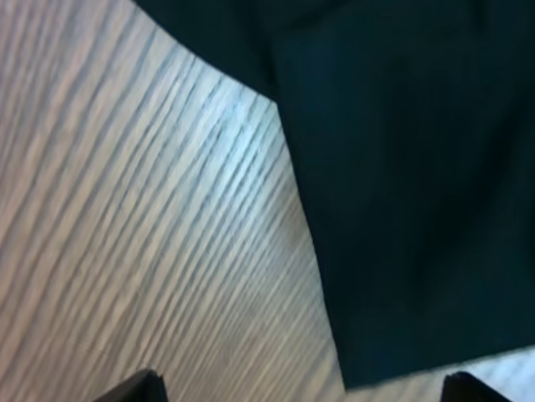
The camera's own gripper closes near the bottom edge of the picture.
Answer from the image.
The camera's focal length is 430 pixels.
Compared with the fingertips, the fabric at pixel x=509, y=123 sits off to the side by 8.1 centimetres to the right.
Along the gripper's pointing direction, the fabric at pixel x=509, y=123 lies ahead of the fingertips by 10.2 centimetres.
